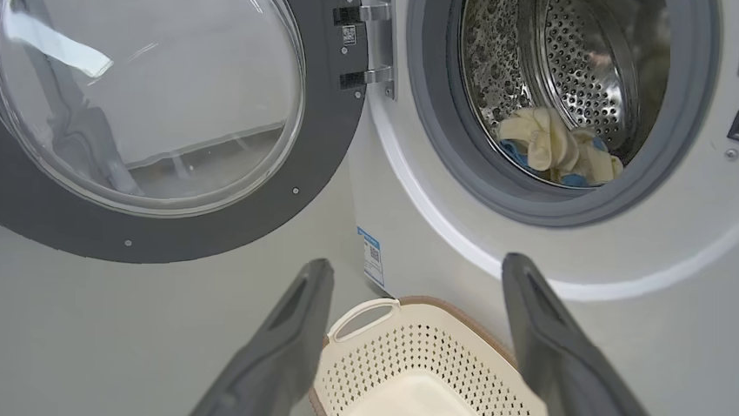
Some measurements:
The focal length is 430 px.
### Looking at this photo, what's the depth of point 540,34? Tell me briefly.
About 63.7 centimetres.

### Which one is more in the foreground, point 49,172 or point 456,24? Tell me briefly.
Point 49,172.

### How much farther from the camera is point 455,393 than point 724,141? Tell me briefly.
33.4 centimetres behind.

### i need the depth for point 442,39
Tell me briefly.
The camera is 51.0 centimetres from point 442,39.

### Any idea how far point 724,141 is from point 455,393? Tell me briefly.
It comes to 48.1 centimetres.

